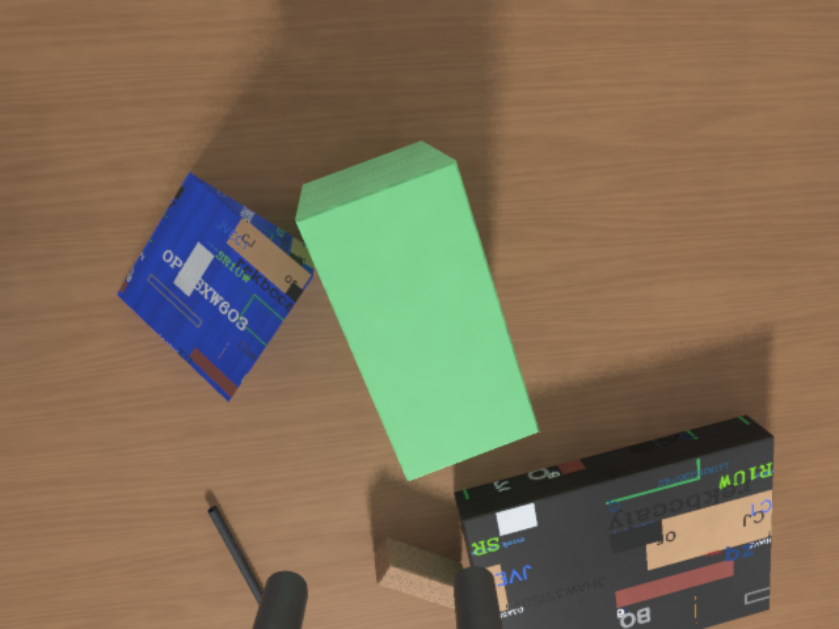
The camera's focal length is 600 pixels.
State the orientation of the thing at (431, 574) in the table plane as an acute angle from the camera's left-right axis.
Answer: Around 30°
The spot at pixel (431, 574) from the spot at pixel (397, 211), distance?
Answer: Around 21.9 centimeters
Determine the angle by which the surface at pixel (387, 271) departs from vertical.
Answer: Around 90°
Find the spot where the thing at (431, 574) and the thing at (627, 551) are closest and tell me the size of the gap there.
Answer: Around 0.4 centimeters
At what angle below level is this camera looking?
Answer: Around 68°
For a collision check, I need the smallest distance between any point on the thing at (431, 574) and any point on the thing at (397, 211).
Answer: Around 9.1 centimeters
